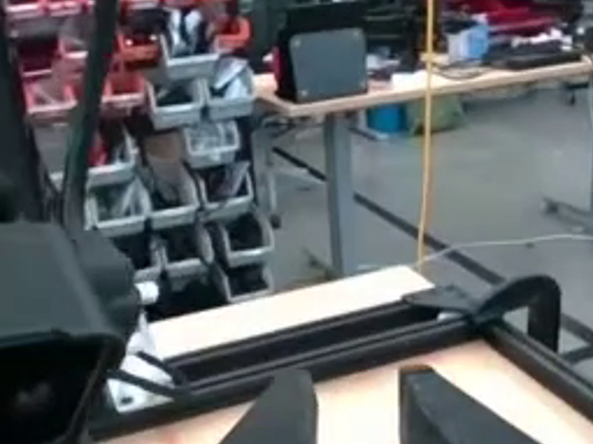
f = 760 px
**Looking from the camera, how much further away is the point at (x=336, y=228) than the point at (x=29, y=17)?
A. 3.4 feet
B. 4.8 feet
C. 2.4 feet**
C.

**How far away does the point at (x=508, y=108) sit from the point where this was shot?
A. 17.3 feet
B. 26.6 feet
C. 40.9 feet**
A.

**How far are the point at (x=508, y=108) and the point at (x=336, y=228) from each other?
A. 18.4 feet
B. 35.0 feet
C. 5.1 feet
D. 9.7 feet**
D.

**distance camera the point at (x=101, y=273)
A. 1.6 feet
B. 0.9 feet
C. 2.6 feet
D. 0.6 feet**
D.

**Checking: how far is the point at (x=212, y=117) from my camera right now?
A. 3.8 feet
B. 7.1 feet**
B.

**what is distance of the point at (x=177, y=212) to the camera
A. 7.3 feet
B. 13.9 feet**
A.

